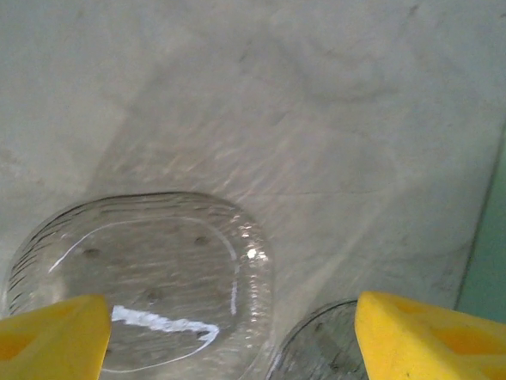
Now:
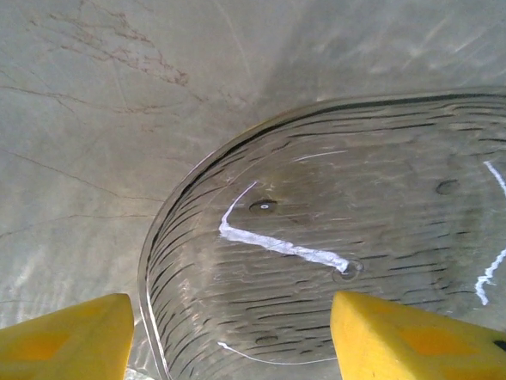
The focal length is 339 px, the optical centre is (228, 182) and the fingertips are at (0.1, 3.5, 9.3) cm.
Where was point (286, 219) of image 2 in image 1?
[105, 261]
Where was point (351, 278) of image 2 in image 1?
[154, 301]
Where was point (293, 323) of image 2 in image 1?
[121, 338]
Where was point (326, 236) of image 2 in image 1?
[133, 272]
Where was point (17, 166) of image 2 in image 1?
out of view
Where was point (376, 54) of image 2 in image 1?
[145, 172]
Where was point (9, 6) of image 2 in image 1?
out of view
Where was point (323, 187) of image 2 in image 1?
[127, 242]
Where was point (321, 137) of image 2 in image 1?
[122, 212]
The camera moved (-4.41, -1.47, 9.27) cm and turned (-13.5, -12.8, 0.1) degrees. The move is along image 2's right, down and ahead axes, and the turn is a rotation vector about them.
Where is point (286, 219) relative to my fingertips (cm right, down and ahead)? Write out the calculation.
In image 1: (105, 261)
Lens distortion: small
Corrected for the turn = (105, 261) rotated by (13.5, 12.8, -0.1) degrees = (188, 178)
Parallax in x = 188 - 286 = -98 px
Pixels from centre = 188 - 228 = -40 px
Depth = (focal length * move right - pixels from centre * move ahead) / parallax = (339 * (-4.41) - (-40) * 9.27) / (-98) = (-1494.99 - (-370.8)) / (-98) = -1124.19 / (-98) = 11.5 cm
Right of the camera = (x - centre x) * depth / focal length = (286 - 228) * 11.5 / 339 = 2.0 cm
Down from the camera = (y - centre y) * depth / focal length = (219 - 182) * 11.5 / 339 = 1.3 cm
Offset = (right, down, depth) - fingertips = (2.0, 1.3, 11.5) - (0.1, 3.5, 9.3) = (1.9, -2.2, 2.2) cm
Is that point where the fingertips would close? no
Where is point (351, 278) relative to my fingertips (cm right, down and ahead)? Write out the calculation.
In image 1: (154, 301)
Lens distortion: small
Corrected for the turn = (154, 301) rotated by (13.5, 12.8, -0.1) degrees = (233, 215)
Parallax in x = 233 - 351 = -118 px
Pixels from centre = 233 - 228 = 5 px
Depth = (focal length * move right - pixels from centre * move ahead) / parallax = (339 * (-4.41) - 5 * 9.27) / (-118) = (-1494.99 - 46.35) / (-118) = -1541.34 / (-118) = 13.1 cm
Right of the camera = (x - centre x) * depth / focal length = (351 - 228) * 13.1 / 339 = 4.8 cm
Down from the camera = (y - centre y) * depth / focal length = (278 - 182) * 13.1 / 339 = 3.7 cm
Offset = (right, down, depth) - fingertips = (4.8, 3.7, 13.1) - (0.1, 3.5, 9.3) = (4.7, 0.2, 3.8) cm
Is that point where the fingertips would close? no
